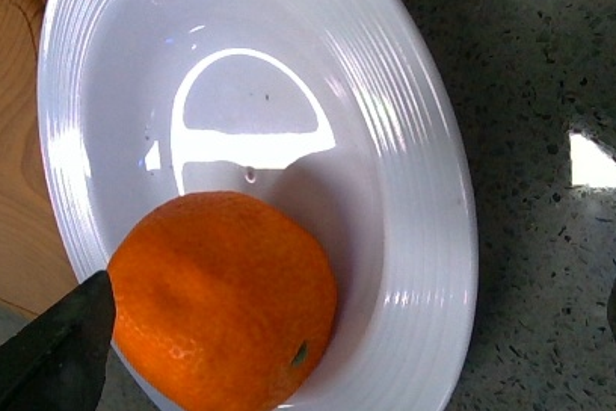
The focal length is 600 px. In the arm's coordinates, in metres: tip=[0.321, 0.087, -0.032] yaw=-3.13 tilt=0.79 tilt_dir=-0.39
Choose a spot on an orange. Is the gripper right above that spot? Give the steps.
Orange: at (224, 284)
Going straight down, the gripper lands at: (549, 180)
Gap right in the picture: about -0.064 m
Gap up in the picture: about -0.032 m
Picture right, in the arm's axes = (cos(yaw), sin(yaw)) = (cos(-3.13), sin(-3.13)) = (-1.000, -0.012)
Picture up, in the arm's axes = (-sin(yaw), cos(yaw)) = (0.012, -1.000)
Move = gap right * picture right + gap up * picture up = -0.064 * (-1.000, -0.012) + (-0.032) * (0.012, -1.000) = (0.064, 0.033) m
Goal = tip + move = (0.321, 0.087) + (0.064, 0.033) = (0.385, 0.120) m
Distance to move = sqrt(0.064^2 + 0.033^2) = 0.072 m
Lined up (within 0.02 m)? 0.072 >= 0.02, so no
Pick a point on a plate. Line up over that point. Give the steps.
Plate: at (230, 47)
Going straight down, the gripper lands at: (549, 180)
Gap right in the picture: about -0.116 m
Gap up in the picture: about 0.029 m
Picture right, in the arm's axes = (cos(yaw), sin(yaw)) = (cos(-3.13), sin(-3.13)) = (-1.000, -0.012)
Picture up, in the arm's axes = (-sin(yaw), cos(yaw)) = (0.012, -1.000)
Move = gap right * picture right + gap up * picture up = -0.116 * (-1.000, -0.012) + 0.029 * (0.012, -1.000) = (0.116, -0.028) m
Goal = tip + move = (0.321, 0.087) + (0.116, -0.028) = (0.437, 0.059) m
Distance to move = sqrt(0.116^2 + (-0.028)^2) = 0.119 m
Lined up before moving (within 0.02 m)? 0.119 >= 0.02, so no
